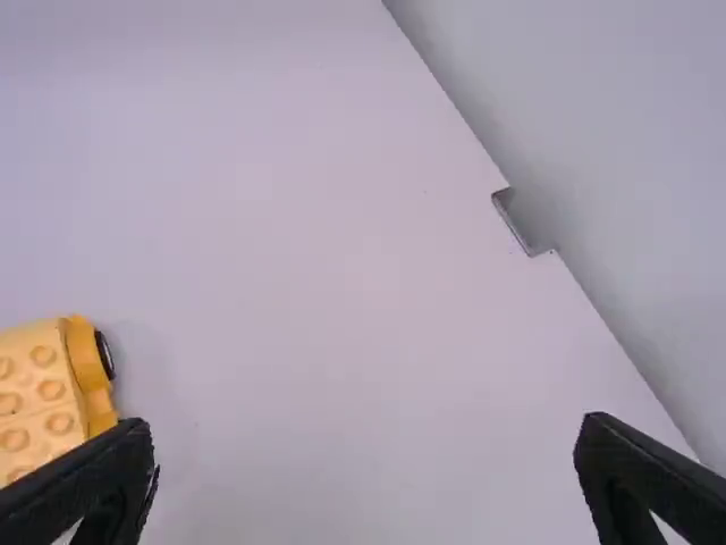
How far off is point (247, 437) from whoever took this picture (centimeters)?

About 24.4 cm.

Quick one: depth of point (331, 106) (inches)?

It's about 14.6 in away.

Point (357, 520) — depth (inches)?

Somewhere near 9.6 in.

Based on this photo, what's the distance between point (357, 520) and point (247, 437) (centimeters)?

My estimate is 7.6 cm.

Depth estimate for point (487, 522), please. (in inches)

I'd say 10.4 in.

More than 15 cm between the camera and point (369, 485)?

yes

